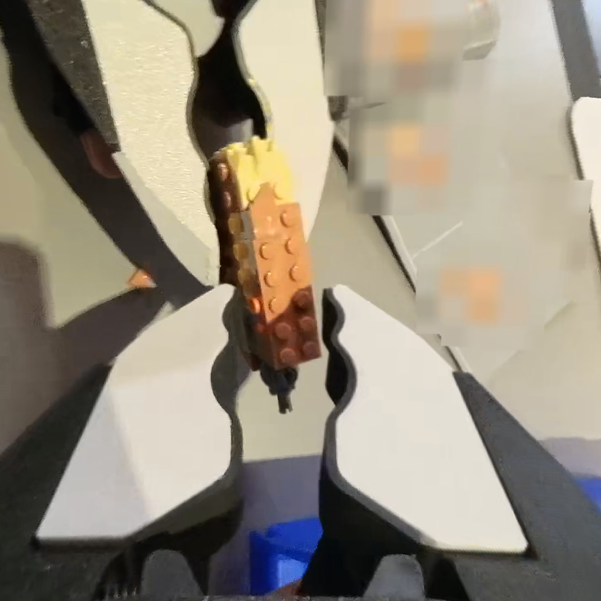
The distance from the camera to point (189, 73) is one hundred thirty-seven millimetres.
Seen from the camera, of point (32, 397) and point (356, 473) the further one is point (32, 397).
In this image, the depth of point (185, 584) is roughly fifty-five millimetres.
